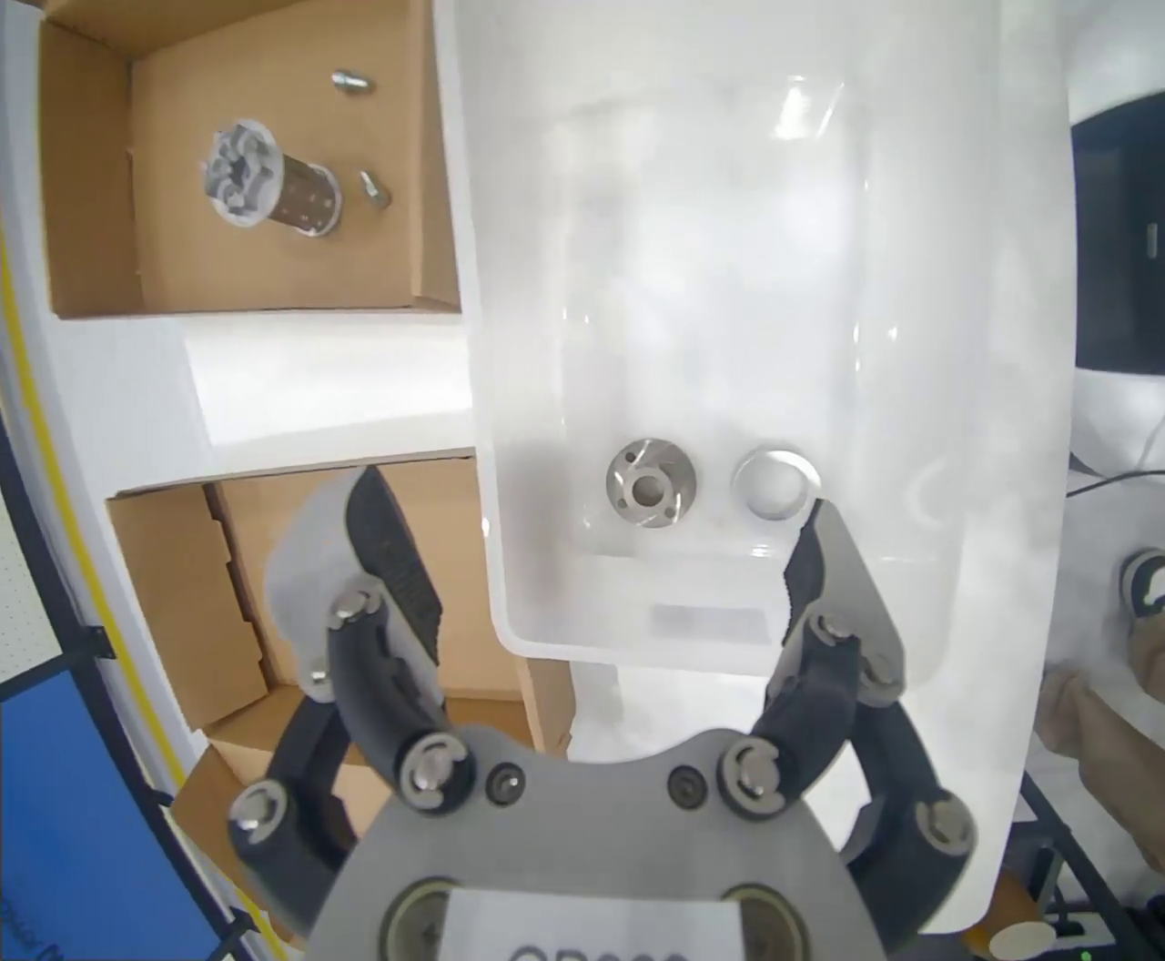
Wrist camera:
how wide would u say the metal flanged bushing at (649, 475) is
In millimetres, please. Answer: 53 millimetres
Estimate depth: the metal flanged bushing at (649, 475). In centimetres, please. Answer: 26 centimetres
